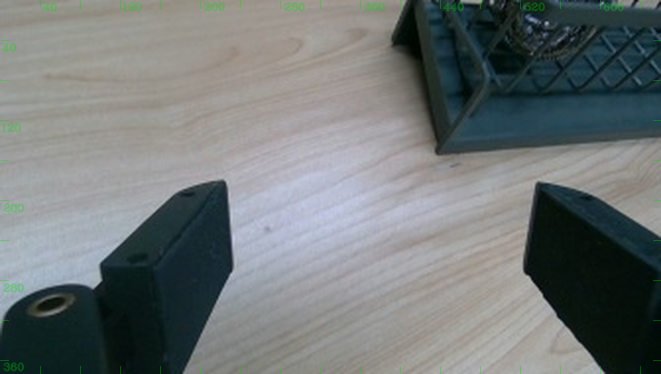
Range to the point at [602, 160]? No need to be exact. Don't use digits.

Twenty-eight centimetres.

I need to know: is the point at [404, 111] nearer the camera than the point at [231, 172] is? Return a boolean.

False

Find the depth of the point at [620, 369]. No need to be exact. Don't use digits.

Seven centimetres.

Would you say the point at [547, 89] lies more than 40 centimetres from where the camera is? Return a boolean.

False

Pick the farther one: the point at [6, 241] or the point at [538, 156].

The point at [538, 156].

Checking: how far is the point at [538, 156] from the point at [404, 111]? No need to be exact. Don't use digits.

Nine centimetres.

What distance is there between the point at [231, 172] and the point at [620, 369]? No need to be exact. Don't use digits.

Eighteen centimetres.

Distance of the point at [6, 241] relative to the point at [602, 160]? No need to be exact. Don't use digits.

Thirty-four centimetres.

